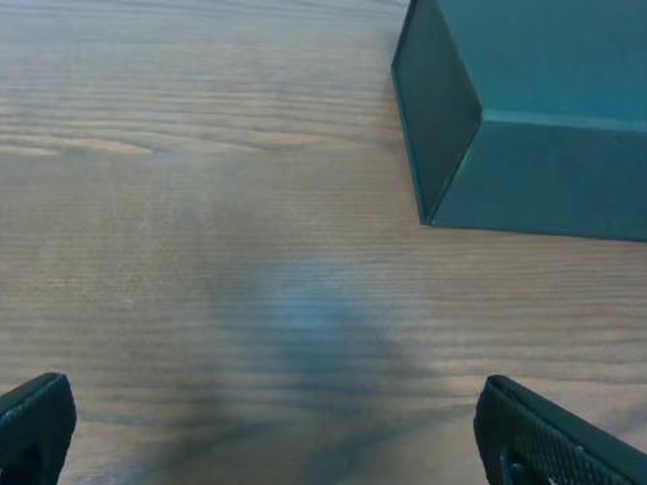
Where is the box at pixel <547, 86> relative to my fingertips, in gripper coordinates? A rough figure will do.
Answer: right 14 cm, then up 5 cm, then forward 16 cm
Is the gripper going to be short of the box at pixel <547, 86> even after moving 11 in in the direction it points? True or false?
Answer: false
